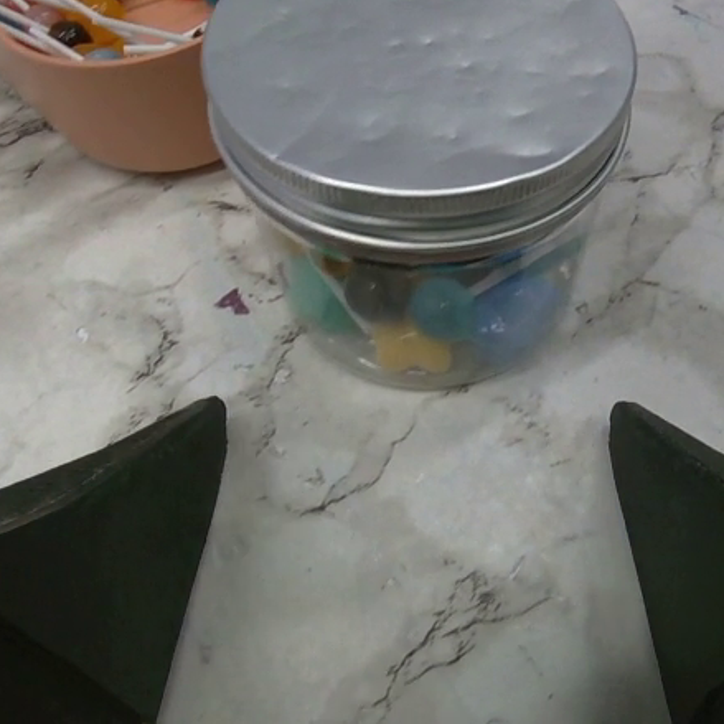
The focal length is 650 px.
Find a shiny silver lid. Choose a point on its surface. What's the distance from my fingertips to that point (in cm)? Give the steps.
Where the fingertips would meet: at (416, 418), depth ~ 14.9 cm
Shiny silver lid: at (419, 89), depth ~ 11.5 cm
Ahead = object depth - fingertip depth = 11.5 - 14.9 = -3.4 cm
Right of the fingertips ~ 0.2 cm
Down from the fingertips ~ -6.3 cm
Total distance = sqrt(ahead**2 + right**2 + down**2) = sqrt((-3.4)**2 + 0.2**2 + (-6.3)**2) = 7.2 cm
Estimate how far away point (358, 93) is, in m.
0.115
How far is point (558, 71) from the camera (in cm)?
11.8
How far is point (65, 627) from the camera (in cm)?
8.6
